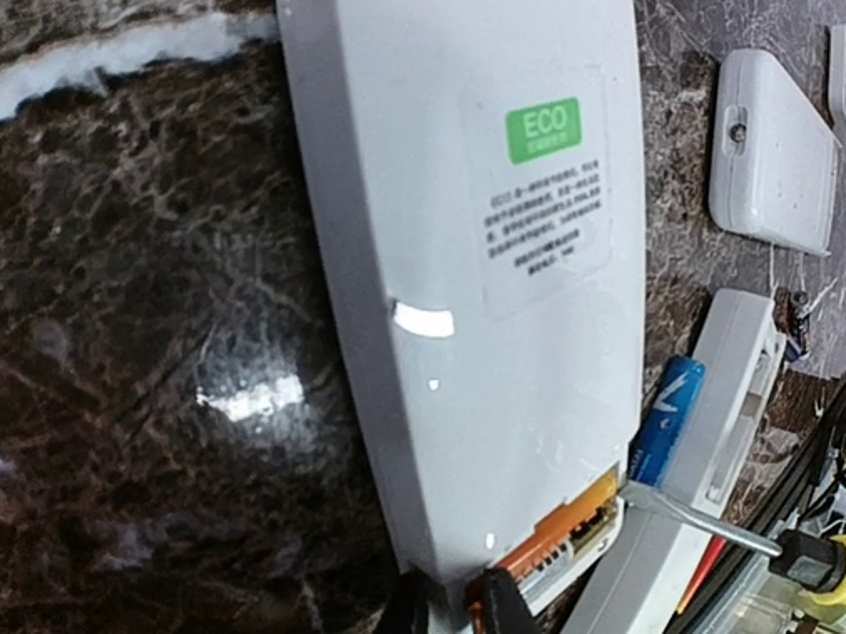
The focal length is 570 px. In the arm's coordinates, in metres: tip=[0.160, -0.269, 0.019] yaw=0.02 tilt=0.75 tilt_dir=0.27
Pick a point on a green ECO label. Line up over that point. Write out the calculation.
Green ECO label: at (547, 127)
Spot straight below the gripper: (455, 592)
Gap right in the image ~ 0.010 m
Gap up in the image ~ 0.077 m
Image right, in the arm's axes = (cos(yaw), sin(yaw)) = (cos(0.02), sin(0.02)) = (1.000, 0.020)
Image up, in the arm's axes = (-sin(yaw), cos(yaw)) = (-0.020, 1.000)
Move = gap right * image right + gap up * image up = 0.010 * (1.000, 0.020) + 0.077 * (-0.020, 1.000) = (0.008, 0.077) m
New position = tip + move = (0.160, -0.269) + (0.008, 0.077) = (0.168, -0.192) m
Length of the move = sqrt(0.008**2 + 0.077**2) = 0.077 m
Lined up before moving (within 0.02 m)? 0.077 >= 0.02, so no
